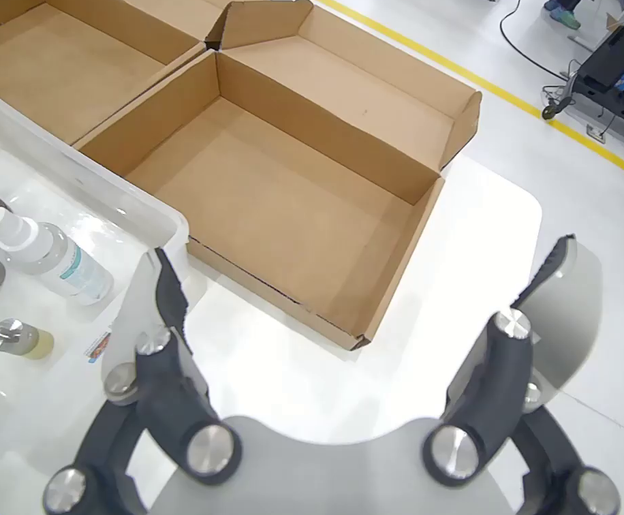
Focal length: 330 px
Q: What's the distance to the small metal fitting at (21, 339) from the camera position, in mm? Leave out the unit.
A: 270
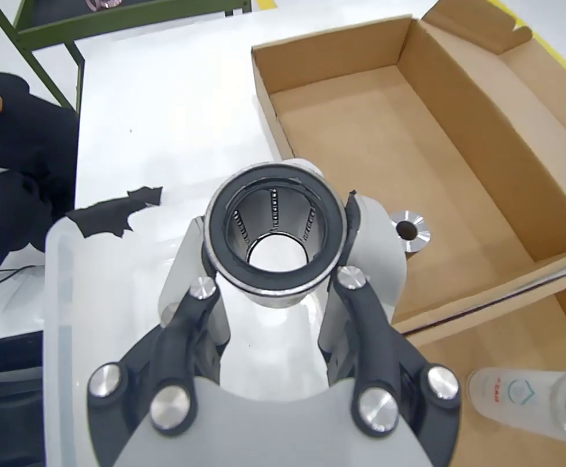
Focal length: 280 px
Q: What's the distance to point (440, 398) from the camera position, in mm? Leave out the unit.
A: 65
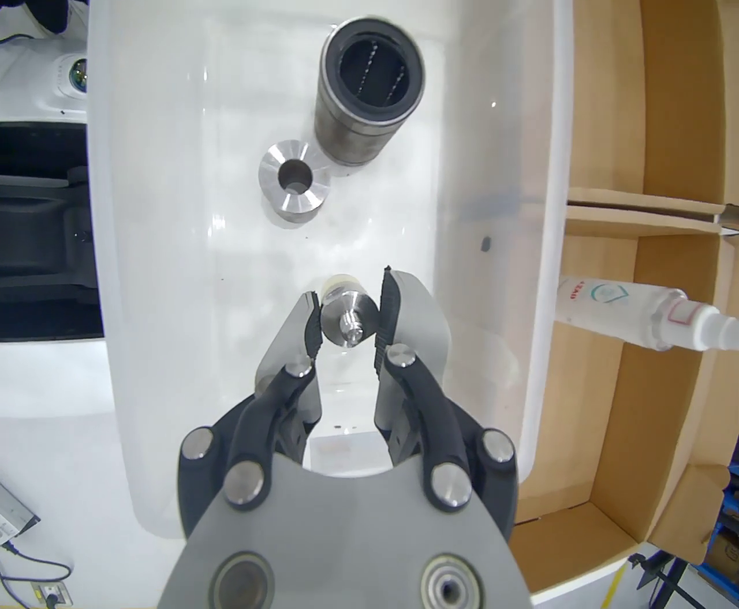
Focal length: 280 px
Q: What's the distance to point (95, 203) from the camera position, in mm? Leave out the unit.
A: 94
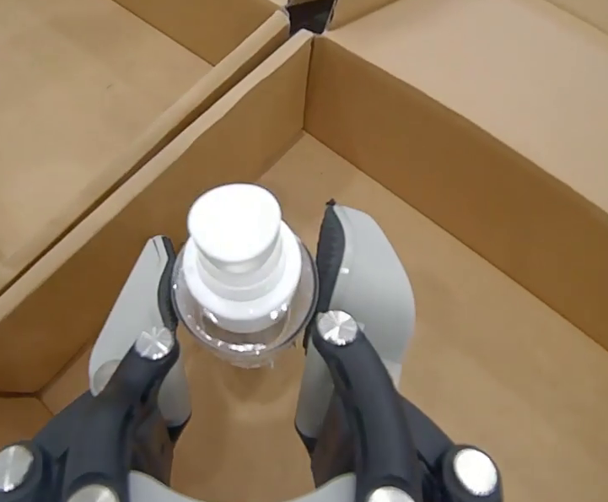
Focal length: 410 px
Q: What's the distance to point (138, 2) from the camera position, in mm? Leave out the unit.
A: 247
